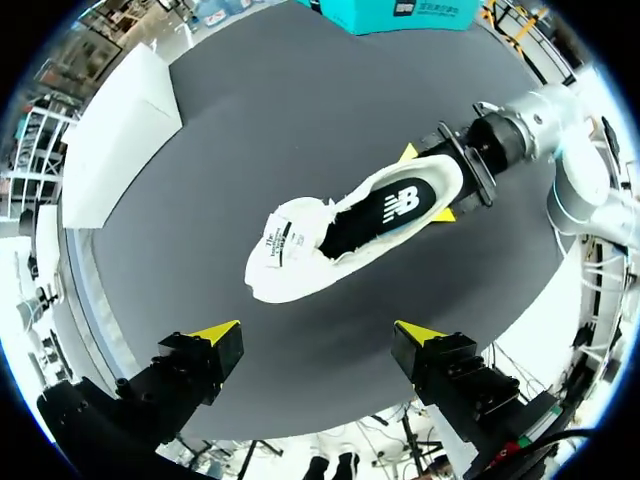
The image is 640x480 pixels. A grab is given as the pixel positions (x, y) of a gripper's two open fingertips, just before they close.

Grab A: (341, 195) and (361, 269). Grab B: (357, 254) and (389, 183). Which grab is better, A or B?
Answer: A

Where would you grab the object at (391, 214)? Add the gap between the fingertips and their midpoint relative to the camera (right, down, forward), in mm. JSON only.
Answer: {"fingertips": [[341, 197], [374, 261]], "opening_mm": 86, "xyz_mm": [47, -19, 244]}

